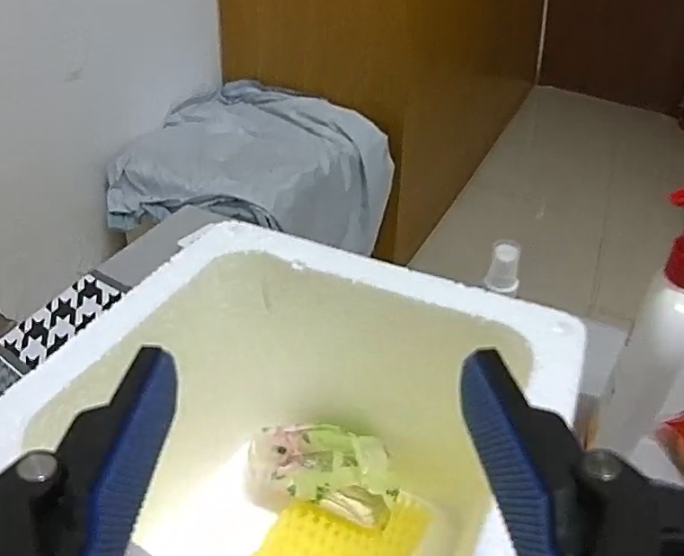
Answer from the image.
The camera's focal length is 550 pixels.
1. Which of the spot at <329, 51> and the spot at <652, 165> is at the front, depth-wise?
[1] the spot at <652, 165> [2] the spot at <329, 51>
[2] the spot at <329, 51>
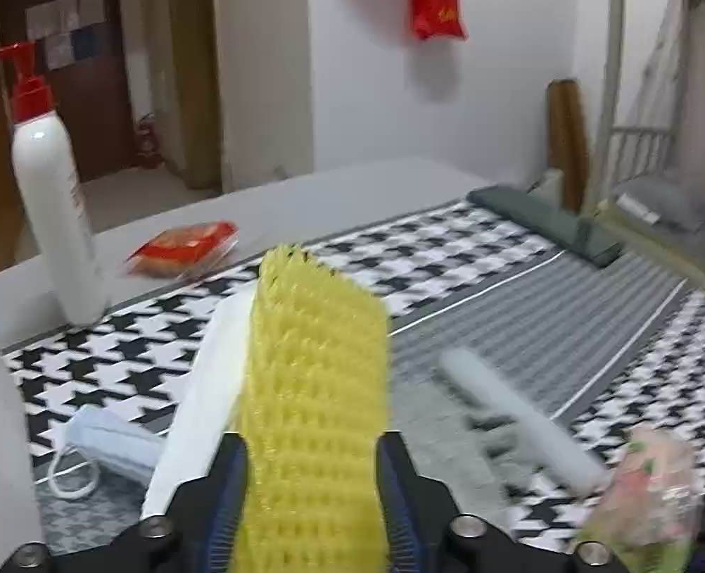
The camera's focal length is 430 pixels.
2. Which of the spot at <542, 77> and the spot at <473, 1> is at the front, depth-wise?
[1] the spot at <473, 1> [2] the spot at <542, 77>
[1] the spot at <473, 1>
